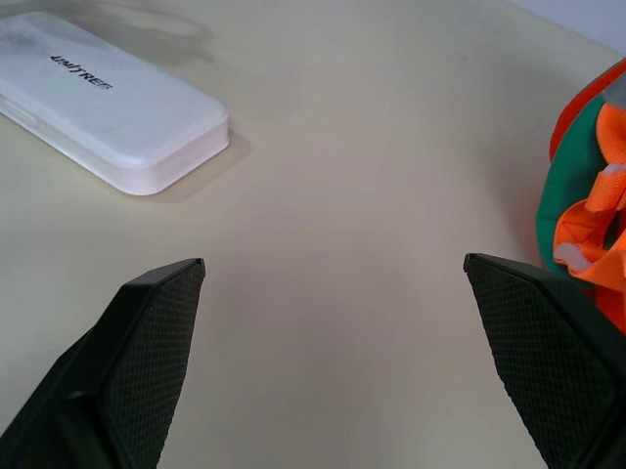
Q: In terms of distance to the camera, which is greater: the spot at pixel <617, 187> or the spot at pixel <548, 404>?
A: I'd go with the spot at pixel <617, 187>.
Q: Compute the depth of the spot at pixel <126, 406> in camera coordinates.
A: The camera is 6.0 centimetres from the spot at pixel <126, 406>.
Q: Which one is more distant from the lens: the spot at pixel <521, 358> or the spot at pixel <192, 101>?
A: I think the spot at pixel <192, 101>.
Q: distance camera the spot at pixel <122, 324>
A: 6.5 centimetres.
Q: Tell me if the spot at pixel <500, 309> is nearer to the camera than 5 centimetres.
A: No.
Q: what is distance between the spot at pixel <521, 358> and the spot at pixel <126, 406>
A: approx 7.3 centimetres
